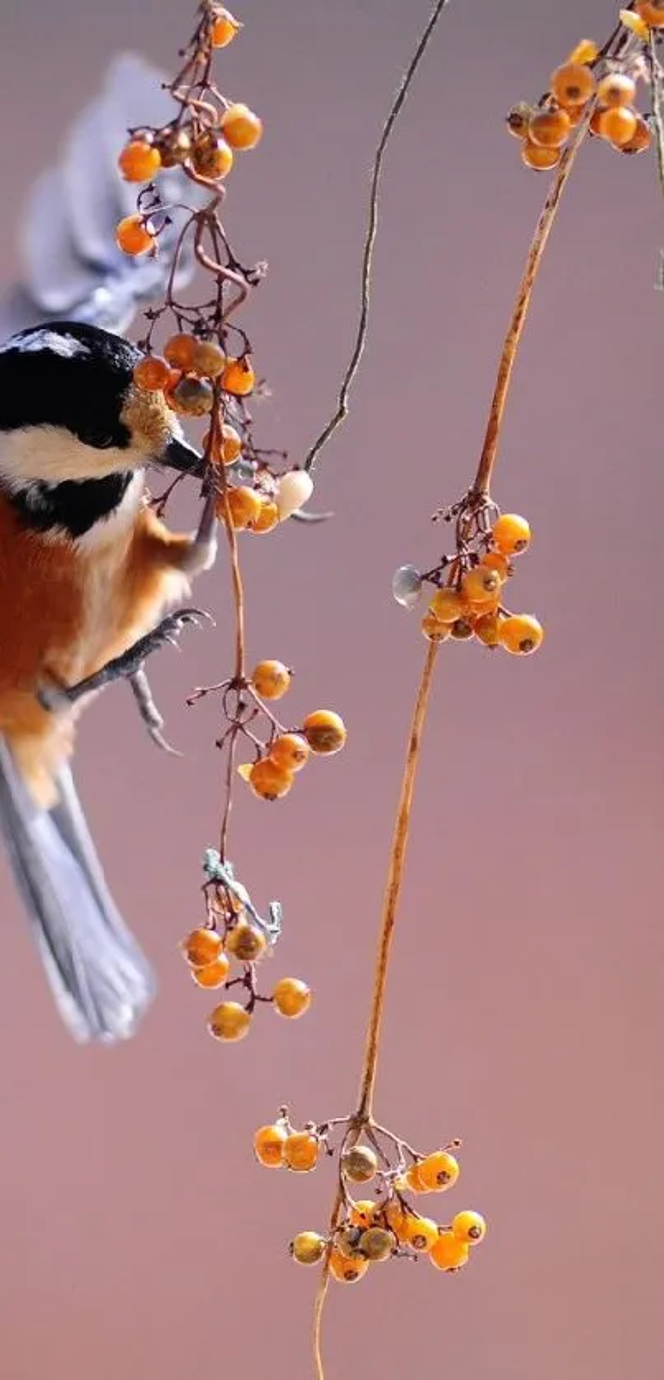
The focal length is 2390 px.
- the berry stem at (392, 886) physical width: 0.2 centimeters.
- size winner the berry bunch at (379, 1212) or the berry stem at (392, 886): The berry stem.
